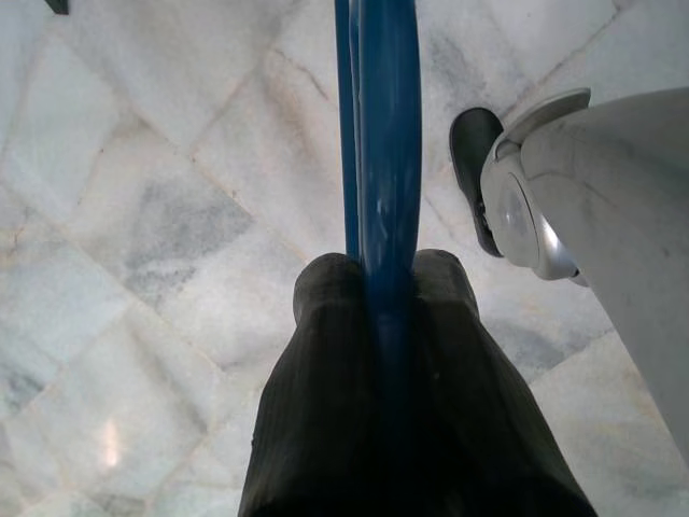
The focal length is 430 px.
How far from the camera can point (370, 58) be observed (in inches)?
2.67

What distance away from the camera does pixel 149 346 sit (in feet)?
2.43

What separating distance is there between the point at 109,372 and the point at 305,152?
21.61 inches

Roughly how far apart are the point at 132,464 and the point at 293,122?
73.1 cm

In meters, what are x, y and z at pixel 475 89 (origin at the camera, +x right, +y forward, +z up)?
(0.165, 0.536, 0.216)

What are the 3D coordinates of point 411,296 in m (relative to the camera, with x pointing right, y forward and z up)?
(0.012, 0.076, -0.006)

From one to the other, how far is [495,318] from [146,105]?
58.9 cm

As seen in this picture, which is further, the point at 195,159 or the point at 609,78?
the point at 195,159

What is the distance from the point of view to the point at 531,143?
0.790ft

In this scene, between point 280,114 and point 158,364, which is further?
point 158,364

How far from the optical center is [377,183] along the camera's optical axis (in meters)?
0.07

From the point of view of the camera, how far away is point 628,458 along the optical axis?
0.66 m

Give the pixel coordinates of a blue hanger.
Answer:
(377, 129)

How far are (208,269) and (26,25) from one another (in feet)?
1.40

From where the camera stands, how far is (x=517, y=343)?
0.63 meters

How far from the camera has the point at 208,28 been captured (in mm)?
565

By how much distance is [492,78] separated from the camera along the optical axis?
0.53 metres

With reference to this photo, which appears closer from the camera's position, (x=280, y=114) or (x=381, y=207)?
(x=381, y=207)
